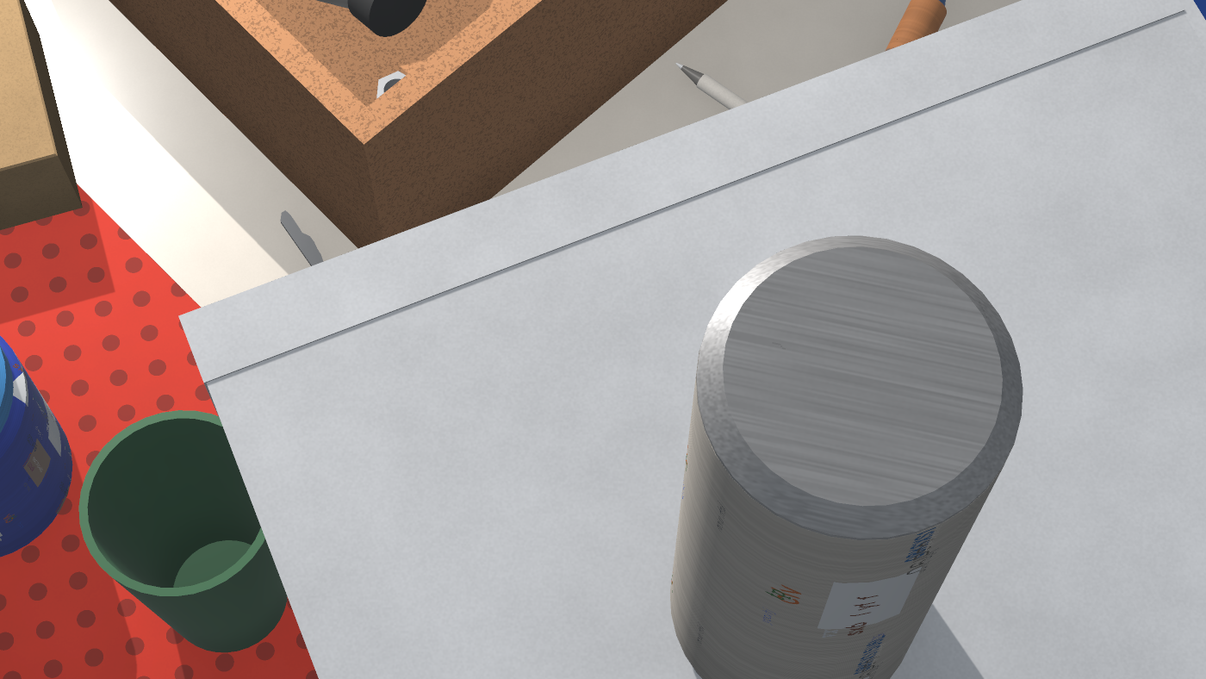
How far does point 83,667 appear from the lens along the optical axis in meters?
0.83

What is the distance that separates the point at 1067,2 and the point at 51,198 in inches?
19.68

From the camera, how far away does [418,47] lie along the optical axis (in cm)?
93.8

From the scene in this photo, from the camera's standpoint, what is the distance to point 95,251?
0.90 meters

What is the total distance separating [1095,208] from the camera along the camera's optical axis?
1.672 ft

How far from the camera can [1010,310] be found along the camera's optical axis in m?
0.50

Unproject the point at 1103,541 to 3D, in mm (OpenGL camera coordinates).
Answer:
(110, -45, -478)

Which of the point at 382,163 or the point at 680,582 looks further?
the point at 382,163

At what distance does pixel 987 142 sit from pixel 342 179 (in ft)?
1.25

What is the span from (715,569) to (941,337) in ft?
0.22

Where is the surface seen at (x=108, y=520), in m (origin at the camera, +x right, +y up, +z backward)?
(-0.174, -0.064, -0.765)

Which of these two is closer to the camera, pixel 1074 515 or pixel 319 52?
pixel 1074 515

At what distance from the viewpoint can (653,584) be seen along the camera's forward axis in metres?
0.47

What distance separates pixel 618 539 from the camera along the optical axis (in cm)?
47.7

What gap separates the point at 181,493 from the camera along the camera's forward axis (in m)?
0.81

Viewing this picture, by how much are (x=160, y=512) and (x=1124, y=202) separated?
0.42 metres

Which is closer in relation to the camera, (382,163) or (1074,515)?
(1074,515)
